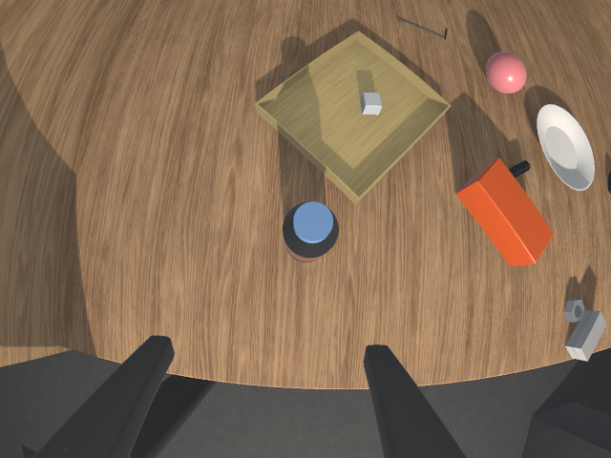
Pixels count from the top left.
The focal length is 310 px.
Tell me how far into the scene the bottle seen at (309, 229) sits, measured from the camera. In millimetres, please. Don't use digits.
Two hundred thirty millimetres
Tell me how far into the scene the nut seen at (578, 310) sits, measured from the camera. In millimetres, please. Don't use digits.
Three hundred twenty-eight millimetres
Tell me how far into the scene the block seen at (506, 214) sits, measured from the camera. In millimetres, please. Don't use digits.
Two hundred ninety-nine millimetres
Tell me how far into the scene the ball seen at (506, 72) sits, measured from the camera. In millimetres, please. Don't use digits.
Three hundred thirty-eight millimetres
